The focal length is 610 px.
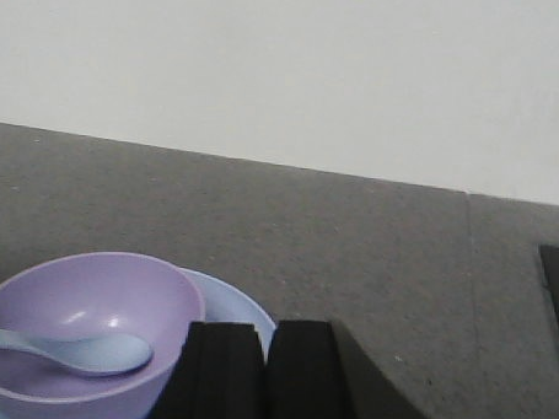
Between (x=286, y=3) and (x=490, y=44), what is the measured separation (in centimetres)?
20.6

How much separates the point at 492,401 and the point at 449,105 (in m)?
0.33

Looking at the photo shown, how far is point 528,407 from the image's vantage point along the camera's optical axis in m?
0.39

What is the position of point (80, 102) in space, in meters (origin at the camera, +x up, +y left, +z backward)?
(0.130, 0.241, -0.735)

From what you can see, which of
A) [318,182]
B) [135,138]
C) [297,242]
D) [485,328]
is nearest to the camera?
[485,328]

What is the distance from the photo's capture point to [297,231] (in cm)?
57.1

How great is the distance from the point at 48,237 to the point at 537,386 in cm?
40.8

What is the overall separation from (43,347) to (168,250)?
185 millimetres

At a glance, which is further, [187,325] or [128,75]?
[128,75]

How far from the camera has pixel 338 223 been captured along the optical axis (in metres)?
0.59

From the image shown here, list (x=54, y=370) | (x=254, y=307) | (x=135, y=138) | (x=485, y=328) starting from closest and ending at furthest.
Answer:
(x=54, y=370) → (x=254, y=307) → (x=485, y=328) → (x=135, y=138)

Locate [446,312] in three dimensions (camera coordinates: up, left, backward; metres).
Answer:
(-0.080, -0.129, -0.474)

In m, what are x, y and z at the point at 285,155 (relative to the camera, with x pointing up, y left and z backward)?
(0.063, -0.007, -0.700)

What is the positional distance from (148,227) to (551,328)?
34.7 centimetres

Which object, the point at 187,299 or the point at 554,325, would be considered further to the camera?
the point at 554,325

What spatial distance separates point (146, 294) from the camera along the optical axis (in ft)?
1.34

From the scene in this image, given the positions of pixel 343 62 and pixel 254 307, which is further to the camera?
pixel 343 62

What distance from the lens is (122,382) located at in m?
0.37

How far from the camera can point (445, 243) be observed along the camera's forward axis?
1.854 ft

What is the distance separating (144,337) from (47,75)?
0.45m

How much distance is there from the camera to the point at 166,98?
2.311 feet

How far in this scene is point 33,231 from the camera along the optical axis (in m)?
0.55

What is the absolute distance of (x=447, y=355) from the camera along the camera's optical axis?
0.43m
